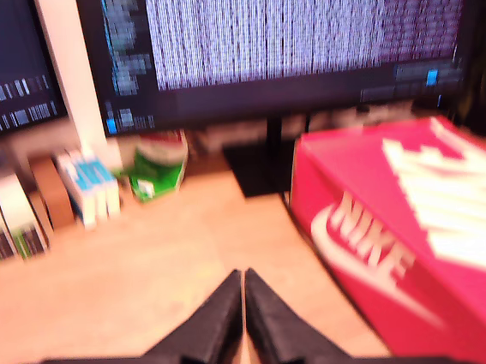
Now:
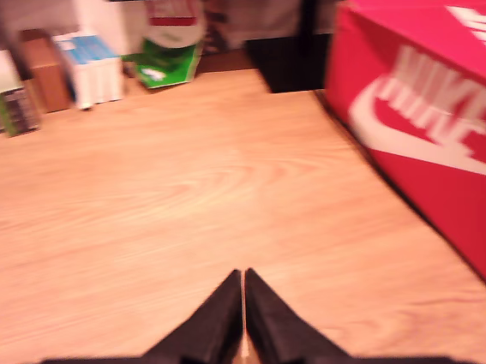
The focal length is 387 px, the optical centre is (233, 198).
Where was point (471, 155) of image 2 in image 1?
[395, 287]
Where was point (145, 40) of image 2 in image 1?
[137, 154]
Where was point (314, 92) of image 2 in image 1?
[282, 197]
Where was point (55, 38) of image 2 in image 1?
[60, 163]
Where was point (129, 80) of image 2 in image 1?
[123, 193]
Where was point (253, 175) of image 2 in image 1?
hidden
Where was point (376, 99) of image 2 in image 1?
[330, 223]
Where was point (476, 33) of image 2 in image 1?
[399, 181]
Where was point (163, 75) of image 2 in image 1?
[154, 188]
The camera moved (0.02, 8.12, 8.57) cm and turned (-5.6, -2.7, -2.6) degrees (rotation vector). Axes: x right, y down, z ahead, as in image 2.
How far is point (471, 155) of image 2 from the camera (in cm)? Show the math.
Same point in image 1: (395, 287)
Lens distortion: small
Corrected for the turn = (395, 287) rotated by (5.6, 2.7, 2.6) degrees = (410, 257)
Disparity in y = 257 - 155 = 102 px
Pixels from centre = 257 - 198 = 59 px
Depth = (focal length * move down - pixels from centre * move ahead) / disparity = (387 * 8.12 - 59 * 8.57) / 102 = (3142.44 - 505.63) / 102 = 2636.81 / 102 = 25.9 cm
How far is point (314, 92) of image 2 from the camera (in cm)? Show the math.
Same point in image 1: (282, 197)
Lens distortion: small
Corrected for the turn = (282, 197) rotated by (5.6, 2.7, 2.6) degrees = (302, 162)
Disparity in y = 162 - 92 = 70 px
Pixels from centre = 162 - 198 = -36 px
Depth = (focal length * move down - pixels from centre * move ahead) / disparity = (387 * 8.12 - (-36) * 8.57) / 70 = (3142.44 - (-308.52)) / 70 = 3450.96 / 70 = 49.3 cm
